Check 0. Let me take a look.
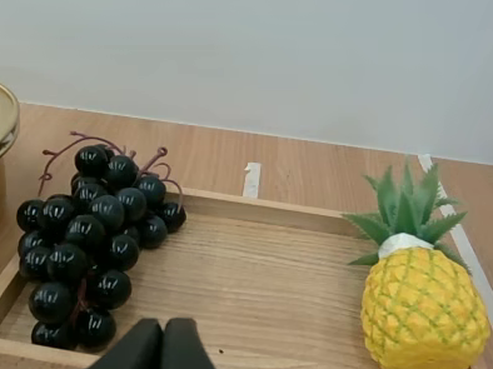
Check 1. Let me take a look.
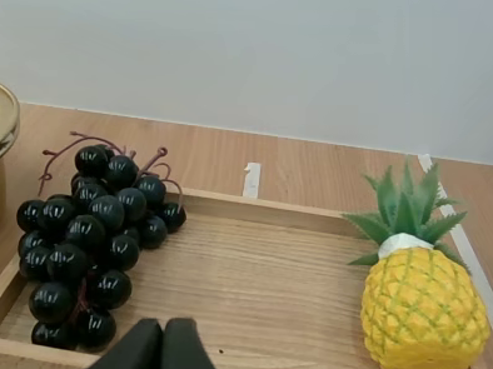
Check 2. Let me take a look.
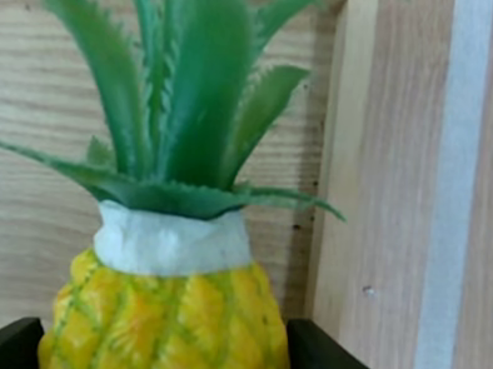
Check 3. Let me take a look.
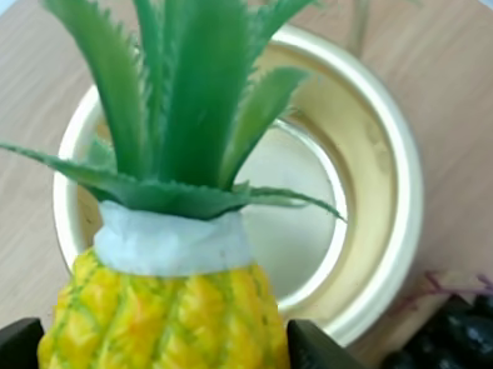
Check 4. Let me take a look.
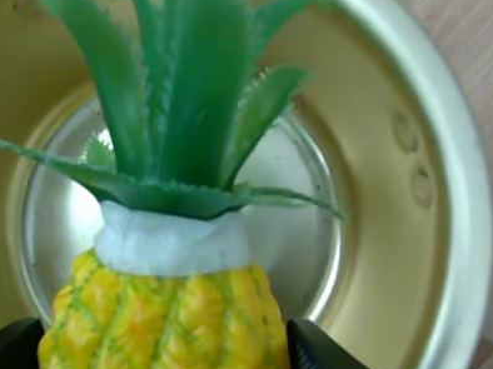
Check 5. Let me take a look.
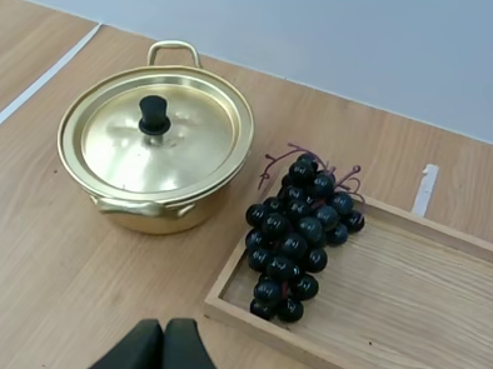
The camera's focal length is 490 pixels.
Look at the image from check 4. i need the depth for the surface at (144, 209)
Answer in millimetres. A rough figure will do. 91
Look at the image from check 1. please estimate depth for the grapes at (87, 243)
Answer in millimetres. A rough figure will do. 246
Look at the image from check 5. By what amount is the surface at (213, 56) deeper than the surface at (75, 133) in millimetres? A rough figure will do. 214
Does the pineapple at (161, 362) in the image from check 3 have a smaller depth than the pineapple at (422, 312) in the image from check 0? Yes.
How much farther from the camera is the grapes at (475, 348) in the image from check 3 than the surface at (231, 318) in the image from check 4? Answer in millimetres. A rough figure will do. 142
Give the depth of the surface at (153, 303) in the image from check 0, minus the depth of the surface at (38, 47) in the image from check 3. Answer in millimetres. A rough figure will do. -52
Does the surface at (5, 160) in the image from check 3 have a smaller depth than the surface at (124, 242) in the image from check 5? Yes.
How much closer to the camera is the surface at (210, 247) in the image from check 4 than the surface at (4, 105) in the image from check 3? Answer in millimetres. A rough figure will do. 223
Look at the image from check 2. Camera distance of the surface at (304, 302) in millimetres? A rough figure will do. 145
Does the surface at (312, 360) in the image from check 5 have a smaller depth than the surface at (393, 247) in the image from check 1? No.
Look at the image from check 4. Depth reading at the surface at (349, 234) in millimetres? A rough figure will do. 173
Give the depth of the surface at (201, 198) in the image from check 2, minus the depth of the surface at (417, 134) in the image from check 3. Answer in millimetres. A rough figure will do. -219
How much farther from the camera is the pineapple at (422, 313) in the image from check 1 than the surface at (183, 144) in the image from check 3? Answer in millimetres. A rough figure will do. 133
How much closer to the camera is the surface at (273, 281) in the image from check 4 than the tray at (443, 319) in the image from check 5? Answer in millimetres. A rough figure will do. 206
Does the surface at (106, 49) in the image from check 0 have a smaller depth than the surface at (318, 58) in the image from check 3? No.
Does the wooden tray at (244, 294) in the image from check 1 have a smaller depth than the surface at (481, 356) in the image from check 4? No.
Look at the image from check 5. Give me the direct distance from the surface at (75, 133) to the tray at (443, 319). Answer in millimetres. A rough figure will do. 336
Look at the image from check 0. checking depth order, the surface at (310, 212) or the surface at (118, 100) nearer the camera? surface at (310, 212)
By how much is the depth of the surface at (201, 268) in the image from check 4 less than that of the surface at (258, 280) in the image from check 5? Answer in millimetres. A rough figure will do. 306
